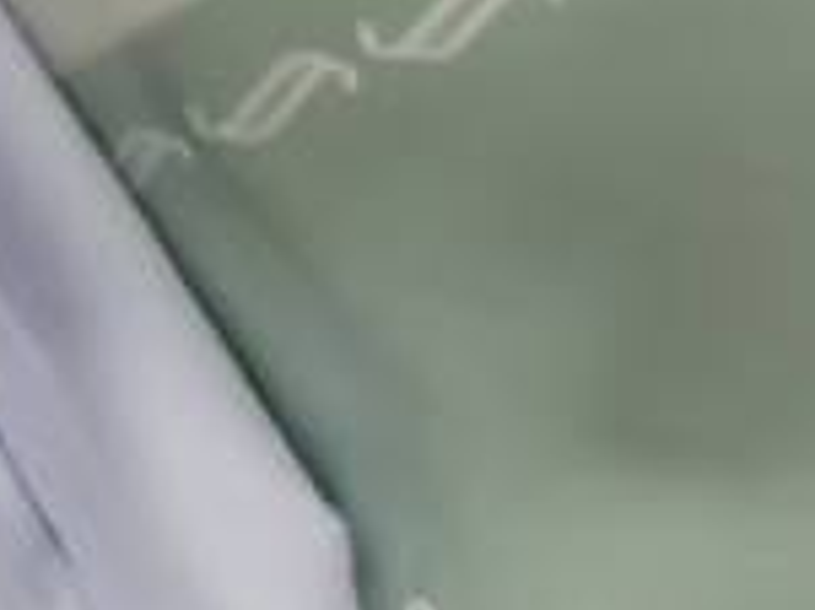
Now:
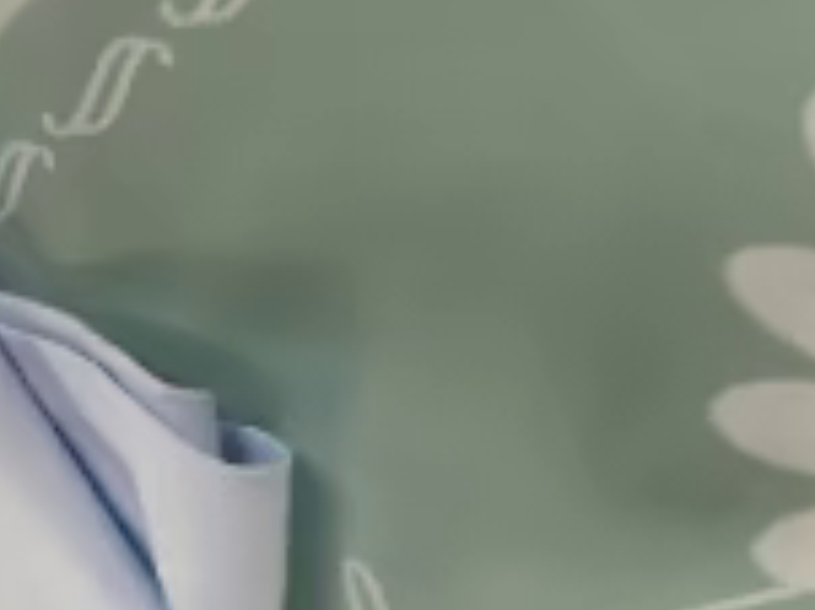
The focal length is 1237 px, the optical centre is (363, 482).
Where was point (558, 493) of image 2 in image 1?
[645, 573]
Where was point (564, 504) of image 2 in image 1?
[648, 584]
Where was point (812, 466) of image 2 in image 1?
out of view
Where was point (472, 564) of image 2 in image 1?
out of view
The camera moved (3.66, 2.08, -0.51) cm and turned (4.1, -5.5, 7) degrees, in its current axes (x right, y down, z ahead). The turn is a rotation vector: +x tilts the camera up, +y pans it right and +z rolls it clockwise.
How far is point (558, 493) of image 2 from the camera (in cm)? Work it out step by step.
In image 1: (645, 573)
Lens distortion: small
Without the rotation = (645, 573) rotated by (-4.1, 5.5, -7) degrees = (790, 622)
Parallax in x = 790 - 558 = 232 px
Pixels from centre = 790 - 363 = 427 px
Depth = (focal length * move right - pixels from centre * move ahead) / parallax = (1237 * 3.66 - 427 * (-0.51)) / 232 = (4527.42 - (-217.77)) / 232 = 4745.19 / 232 = 20.5 cm
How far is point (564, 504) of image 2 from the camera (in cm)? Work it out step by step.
In image 1: (648, 584)
Lens distortion: small
Without the rotation = (648, 584) rotated by (-4.1, 5.5, -7) degrees = (795, 633)
Parallax in x = 795 - 564 = 231 px
Pixels from centre = 795 - 363 = 432 px
Depth = (focal length * move right - pixels from centre * move ahead) / parallax = (1237 * 3.66 - 432 * (-0.51)) / 231 = (4527.42 - (-220.32)) / 231 = 4747.74 / 231 = 20.6 cm
